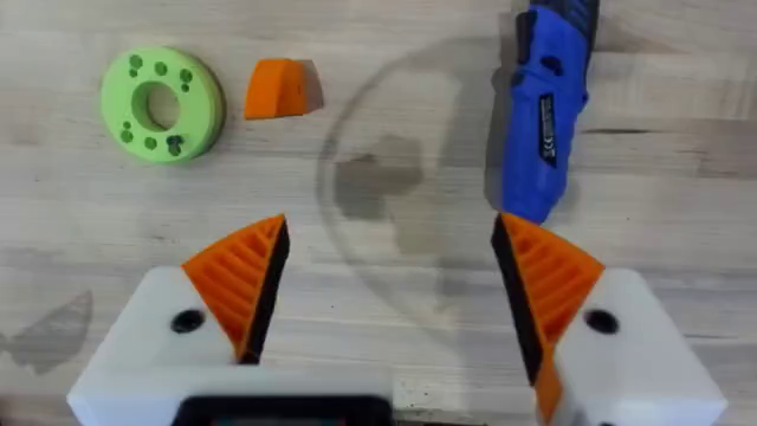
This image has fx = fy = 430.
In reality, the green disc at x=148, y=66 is 0.09 m wide.
